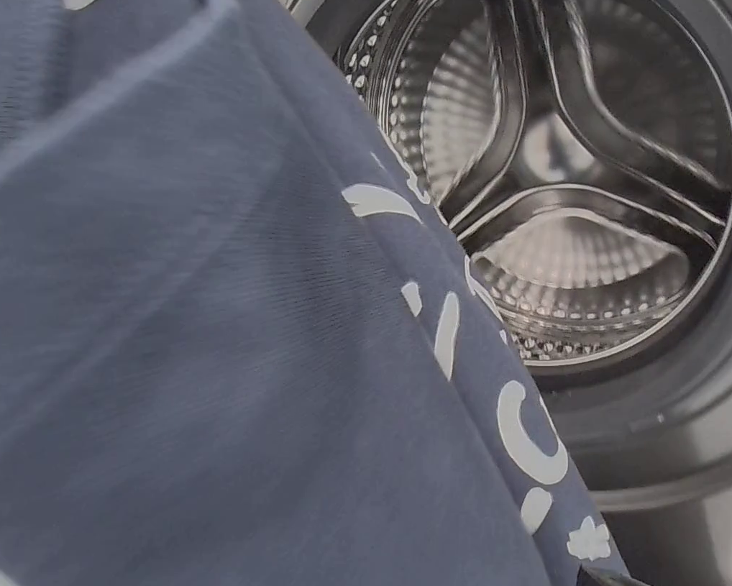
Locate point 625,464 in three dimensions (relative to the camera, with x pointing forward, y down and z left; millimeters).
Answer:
(192, 105, -172)

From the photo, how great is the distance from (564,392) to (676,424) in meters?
0.095

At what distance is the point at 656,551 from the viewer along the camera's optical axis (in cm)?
19.4

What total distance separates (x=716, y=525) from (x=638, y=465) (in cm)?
8.3

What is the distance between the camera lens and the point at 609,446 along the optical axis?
0.643ft

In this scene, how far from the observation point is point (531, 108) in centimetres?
39.0

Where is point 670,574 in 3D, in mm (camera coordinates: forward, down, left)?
(191, 222, -258)

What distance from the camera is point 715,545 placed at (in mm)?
160

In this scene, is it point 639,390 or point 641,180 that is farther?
point 641,180

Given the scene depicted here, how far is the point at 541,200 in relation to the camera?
0.441m

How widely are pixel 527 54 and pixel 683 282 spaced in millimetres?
320

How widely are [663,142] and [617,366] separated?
0.889 ft

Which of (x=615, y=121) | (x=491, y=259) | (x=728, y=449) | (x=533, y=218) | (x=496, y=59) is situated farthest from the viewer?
(x=491, y=259)

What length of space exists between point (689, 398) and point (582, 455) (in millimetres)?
84

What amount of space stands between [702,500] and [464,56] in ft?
1.675

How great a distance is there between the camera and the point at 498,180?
1.510ft

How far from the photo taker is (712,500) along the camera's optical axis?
0.508ft

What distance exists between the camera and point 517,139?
1.363 feet

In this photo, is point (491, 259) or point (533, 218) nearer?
point (533, 218)

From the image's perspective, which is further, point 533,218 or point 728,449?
point 533,218

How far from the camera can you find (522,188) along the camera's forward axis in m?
0.449

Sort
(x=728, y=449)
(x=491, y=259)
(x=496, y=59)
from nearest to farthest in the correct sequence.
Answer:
(x=728, y=449), (x=496, y=59), (x=491, y=259)

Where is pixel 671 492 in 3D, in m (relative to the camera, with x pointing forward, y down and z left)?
(0.174, 0.122, -0.203)
